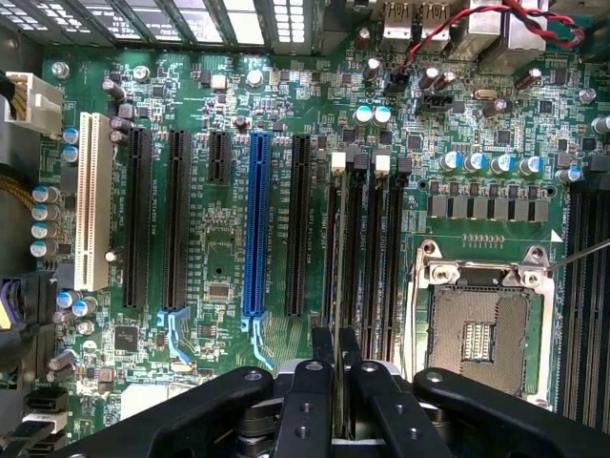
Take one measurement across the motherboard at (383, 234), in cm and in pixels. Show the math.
Physical span ~ 26.6 cm
Opposite edges: (56, 244), (567, 229)
Span in pixels = sqrt((567 - 56)**2 + (244 - 229)**2) = 511 px
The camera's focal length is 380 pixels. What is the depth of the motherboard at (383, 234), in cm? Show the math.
Depth = focal length * physical span / span in pixels = 380 * 26.6 / 511 = 19.8 cm
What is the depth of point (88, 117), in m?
0.177
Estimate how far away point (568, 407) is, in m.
0.193
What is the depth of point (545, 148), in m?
0.192
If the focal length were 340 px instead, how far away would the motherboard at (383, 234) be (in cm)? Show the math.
Depth = focal length * physical span / span in pixels = 340 * 26.6 / 511 = 17.7 cm
